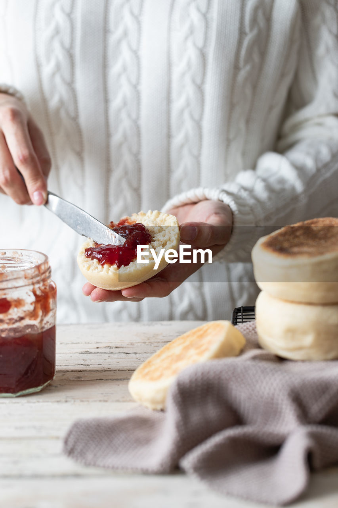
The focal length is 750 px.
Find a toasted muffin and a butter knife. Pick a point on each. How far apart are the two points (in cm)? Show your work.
Toasted muffin: at (182, 357), depth ~ 54.7 cm
Butter knife: at (82, 221), depth ~ 68.2 cm
Difference in the image plane ~ 13.8 cm
Depth difference = 68.2 - 54.7 = 13.5 cm
Total distance = sqrt(difference in the image plane**2 + depth difference**2) = sqrt(13.8**2 + 13.5**2) = 19.3 cm
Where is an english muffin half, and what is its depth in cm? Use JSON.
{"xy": [135, 269], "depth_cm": 65.2}
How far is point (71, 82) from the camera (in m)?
0.82
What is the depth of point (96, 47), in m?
0.81
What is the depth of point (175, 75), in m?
0.82
